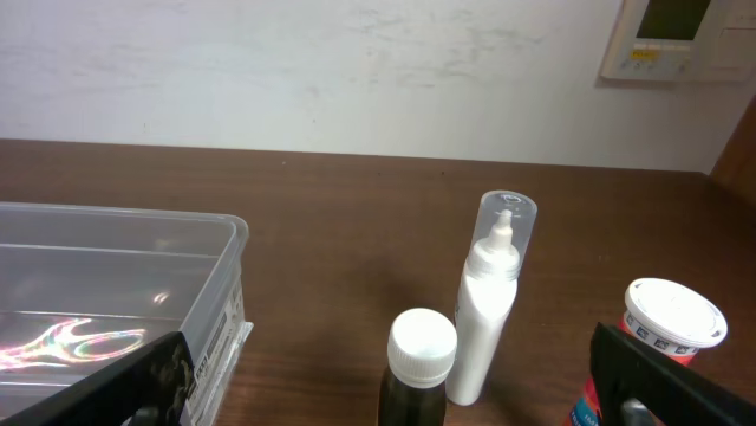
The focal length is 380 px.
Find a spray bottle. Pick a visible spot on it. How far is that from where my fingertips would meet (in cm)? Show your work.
Where the fingertips would meet: pixel (373, 352), depth ≈ 9.5 cm
Spray bottle: pixel (508, 211), depth ≈ 20.6 cm
Forward = object depth - fingertip depth = 20.6 - 9.5 = 11.1 cm
Right of the fingertips ≈ 7.2 cm
Down from the fingertips ≈ -3.5 cm
Distance = √(forward² + right² + down²) = √(11.1² + 7.2² + (-3.5)²) = 13.7 cm
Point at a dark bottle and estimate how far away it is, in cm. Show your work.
Location: (423, 335)
Edges: (389, 365), (447, 374)
Apparent span = √((447 - 389)² + (374 - 365)²) = 59 px
True span ≈ 2.5 cm
Depth = focal length × true span / apparent span = 380 × 2.5 / 59 = 16.1 cm
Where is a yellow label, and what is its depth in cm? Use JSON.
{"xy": [642, 55], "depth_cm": 51.2}
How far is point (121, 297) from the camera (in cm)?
29.4
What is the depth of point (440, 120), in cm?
58.4
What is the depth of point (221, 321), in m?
0.22
